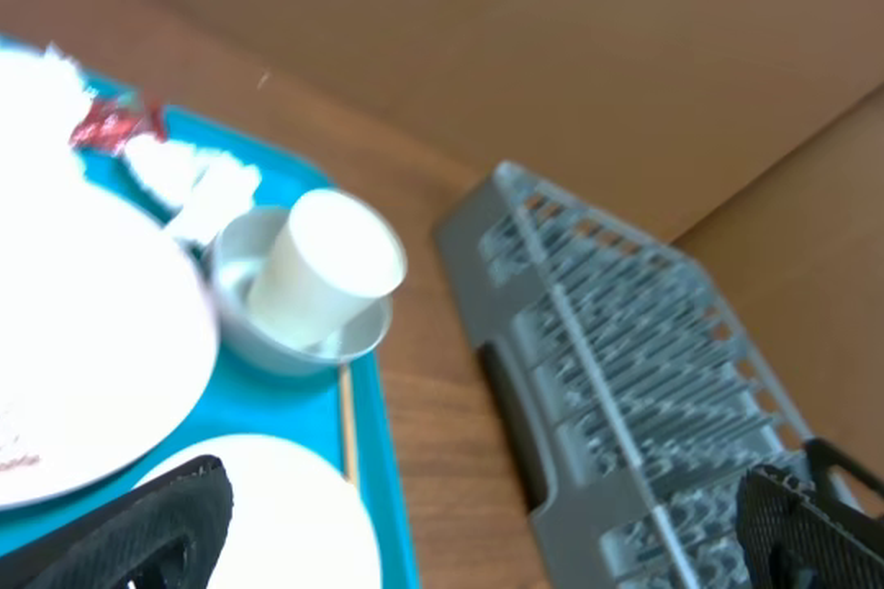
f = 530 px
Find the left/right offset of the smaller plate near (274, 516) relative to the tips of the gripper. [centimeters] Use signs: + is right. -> -10.4
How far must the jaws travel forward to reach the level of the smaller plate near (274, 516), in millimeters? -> 116
